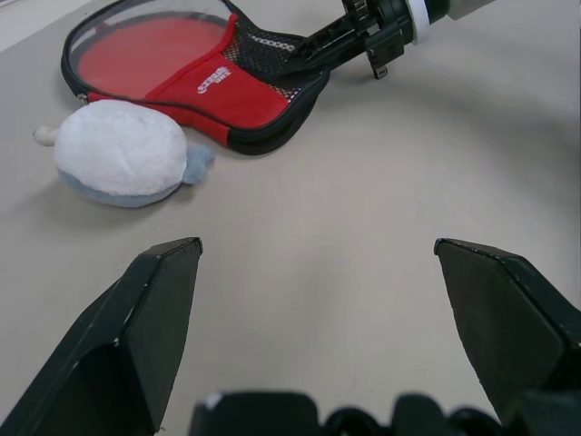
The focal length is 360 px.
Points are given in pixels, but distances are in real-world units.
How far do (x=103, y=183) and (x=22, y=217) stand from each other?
3.03 inches

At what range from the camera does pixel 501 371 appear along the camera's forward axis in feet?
0.237

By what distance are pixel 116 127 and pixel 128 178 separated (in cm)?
2.9

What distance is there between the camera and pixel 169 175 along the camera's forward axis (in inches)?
8.38

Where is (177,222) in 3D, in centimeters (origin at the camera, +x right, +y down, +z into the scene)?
(-7.2, 0.2, 22.9)

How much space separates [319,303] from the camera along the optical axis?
0.188m

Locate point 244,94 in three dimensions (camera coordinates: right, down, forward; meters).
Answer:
(-0.035, -0.096, 0.275)

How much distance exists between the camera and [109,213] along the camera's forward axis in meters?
0.232

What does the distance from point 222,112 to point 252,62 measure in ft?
0.208

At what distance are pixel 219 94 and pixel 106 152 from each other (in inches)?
4.34

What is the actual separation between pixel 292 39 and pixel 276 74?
0.046 m

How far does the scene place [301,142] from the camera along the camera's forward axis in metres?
0.271

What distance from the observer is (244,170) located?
0.840 feet

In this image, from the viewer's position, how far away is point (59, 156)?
7.75 inches

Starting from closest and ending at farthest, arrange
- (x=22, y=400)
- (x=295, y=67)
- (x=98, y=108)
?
(x=22, y=400)
(x=98, y=108)
(x=295, y=67)

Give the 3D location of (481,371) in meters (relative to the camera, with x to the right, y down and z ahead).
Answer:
(0.043, 0.034, 0.080)

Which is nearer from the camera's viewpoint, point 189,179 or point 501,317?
point 501,317

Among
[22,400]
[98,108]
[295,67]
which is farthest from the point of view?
[295,67]

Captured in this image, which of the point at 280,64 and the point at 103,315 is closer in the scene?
the point at 103,315

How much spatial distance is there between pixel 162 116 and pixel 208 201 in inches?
2.35

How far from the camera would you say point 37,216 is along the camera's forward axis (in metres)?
0.230

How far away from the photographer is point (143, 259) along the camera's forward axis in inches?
3.04

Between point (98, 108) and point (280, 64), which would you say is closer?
point (98, 108)
